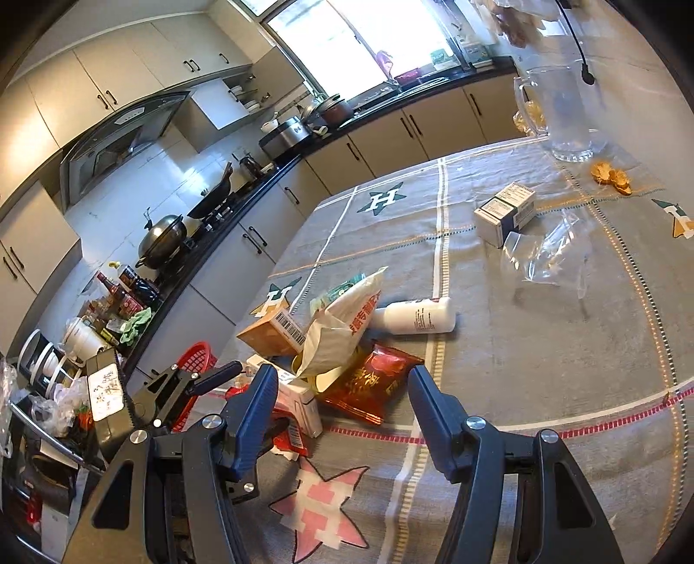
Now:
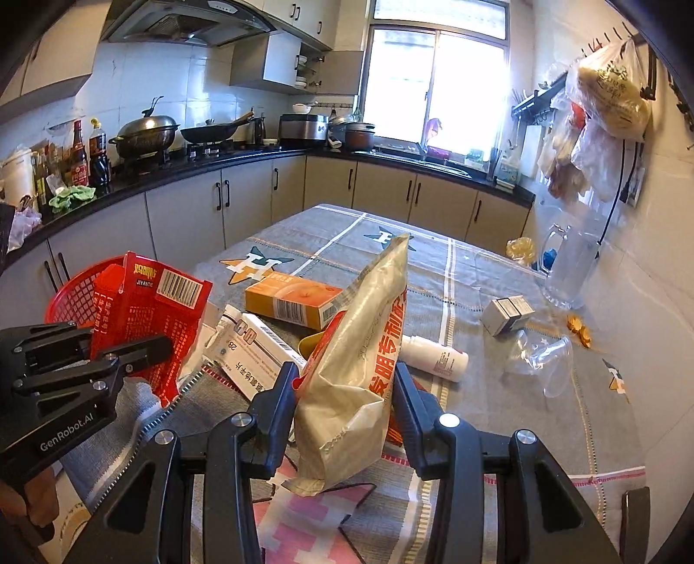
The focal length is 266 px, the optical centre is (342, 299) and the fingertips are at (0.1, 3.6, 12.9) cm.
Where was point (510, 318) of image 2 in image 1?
[502, 220]
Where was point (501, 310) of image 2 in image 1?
[488, 217]
